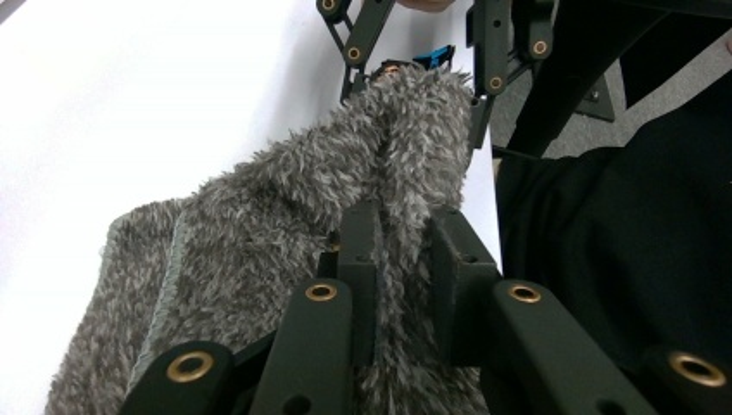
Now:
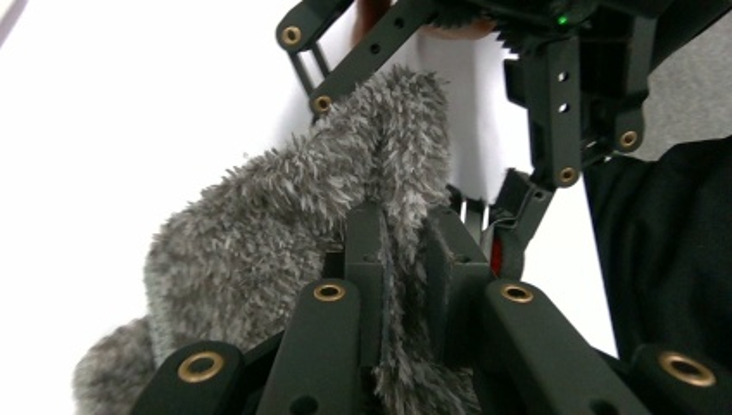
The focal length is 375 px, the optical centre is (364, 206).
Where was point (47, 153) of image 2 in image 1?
[70, 56]
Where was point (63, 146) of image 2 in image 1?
[83, 53]
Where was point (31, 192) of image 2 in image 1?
[54, 80]
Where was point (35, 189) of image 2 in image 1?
[57, 78]
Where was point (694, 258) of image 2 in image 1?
[593, 215]
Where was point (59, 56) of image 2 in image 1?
out of view
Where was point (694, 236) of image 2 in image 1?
[595, 199]
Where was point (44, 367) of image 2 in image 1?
[45, 191]
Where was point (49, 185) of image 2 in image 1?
[68, 77]
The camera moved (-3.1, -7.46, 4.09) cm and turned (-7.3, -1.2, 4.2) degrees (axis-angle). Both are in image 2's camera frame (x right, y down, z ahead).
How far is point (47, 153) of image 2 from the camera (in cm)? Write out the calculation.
In image 1: (70, 56)
Lens distortion: small
Corrected for the turn = (70, 56) rotated by (7.3, 1.2, -4.2) degrees = (54, 24)
Disparity in y = 24 - 153 = -129 px
Pixels from centre = 24 - 206 = -182 px
Depth = (focal length * move down - pixels from centre * move ahead) / disparity = (375 * (-7.46) - (-182) * 4.09) / (-129) = (-2797.5 - (-744.38)) / (-129) = -2053.12 / (-129) = 15.9 cm
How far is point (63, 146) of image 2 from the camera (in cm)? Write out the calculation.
In image 1: (83, 53)
Lens distortion: small
Corrected for the turn = (83, 53) rotated by (7.3, 1.2, -4.2) degrees = (66, 19)
Disparity in y = 19 - 146 = -127 px
Pixels from centre = 19 - 206 = -187 px
Depth = (focal length * move down - pixels from centre * move ahead) / disparity = (375 * (-7.46) - (-187) * 4.09) / (-127) = (-2797.5 - (-764.83)) / (-127) = -2032.67 / (-127) = 16.0 cm
